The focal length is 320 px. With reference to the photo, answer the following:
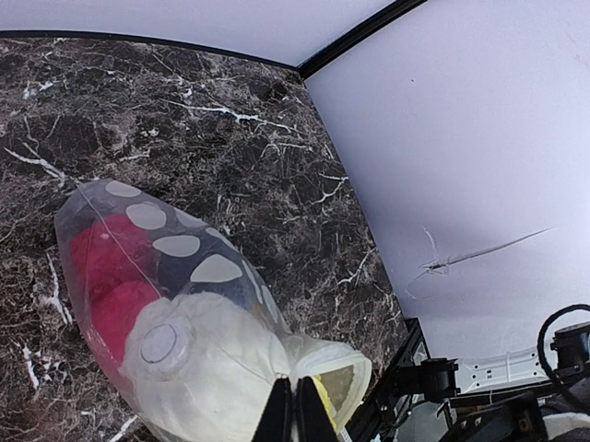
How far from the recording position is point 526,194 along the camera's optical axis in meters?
0.547

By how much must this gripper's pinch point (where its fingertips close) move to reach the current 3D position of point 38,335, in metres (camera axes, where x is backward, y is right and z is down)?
(-0.120, -0.229, 0.049)

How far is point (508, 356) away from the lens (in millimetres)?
430

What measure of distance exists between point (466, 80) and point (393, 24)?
0.226 meters

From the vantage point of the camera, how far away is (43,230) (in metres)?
0.247

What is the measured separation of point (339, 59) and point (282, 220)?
1.641 ft

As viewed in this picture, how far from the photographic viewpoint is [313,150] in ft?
2.135

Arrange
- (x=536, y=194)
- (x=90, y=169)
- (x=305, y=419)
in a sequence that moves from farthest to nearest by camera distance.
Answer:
(x=536, y=194)
(x=90, y=169)
(x=305, y=419)

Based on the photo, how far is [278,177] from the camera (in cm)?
53.5

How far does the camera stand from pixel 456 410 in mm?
758

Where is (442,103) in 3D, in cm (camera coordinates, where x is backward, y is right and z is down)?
(-61.9, 34.9, -26.7)

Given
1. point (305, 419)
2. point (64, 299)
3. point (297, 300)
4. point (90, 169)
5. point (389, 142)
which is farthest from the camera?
point (389, 142)

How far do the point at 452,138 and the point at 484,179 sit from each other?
116 mm

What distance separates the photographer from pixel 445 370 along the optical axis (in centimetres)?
49.3

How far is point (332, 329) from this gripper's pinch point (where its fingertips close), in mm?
442

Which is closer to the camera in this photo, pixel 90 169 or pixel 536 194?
pixel 90 169

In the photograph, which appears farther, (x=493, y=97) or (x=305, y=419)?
(x=493, y=97)

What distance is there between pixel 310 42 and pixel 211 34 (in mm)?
273

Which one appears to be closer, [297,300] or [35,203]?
[35,203]

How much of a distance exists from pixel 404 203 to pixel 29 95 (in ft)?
2.476

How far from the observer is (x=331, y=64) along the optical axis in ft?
2.480

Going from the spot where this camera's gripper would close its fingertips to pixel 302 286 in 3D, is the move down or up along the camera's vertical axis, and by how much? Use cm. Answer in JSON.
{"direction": "down", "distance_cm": 4.7}

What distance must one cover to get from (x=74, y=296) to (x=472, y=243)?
744 millimetres

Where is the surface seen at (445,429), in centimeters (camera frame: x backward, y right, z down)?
(-72.6, 47.8, 62.4)

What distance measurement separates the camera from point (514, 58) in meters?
0.491

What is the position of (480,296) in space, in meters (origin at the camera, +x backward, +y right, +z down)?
(-0.653, 0.469, 0.179)

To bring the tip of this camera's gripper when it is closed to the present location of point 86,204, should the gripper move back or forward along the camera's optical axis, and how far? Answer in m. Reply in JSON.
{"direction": "forward", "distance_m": 0.169}
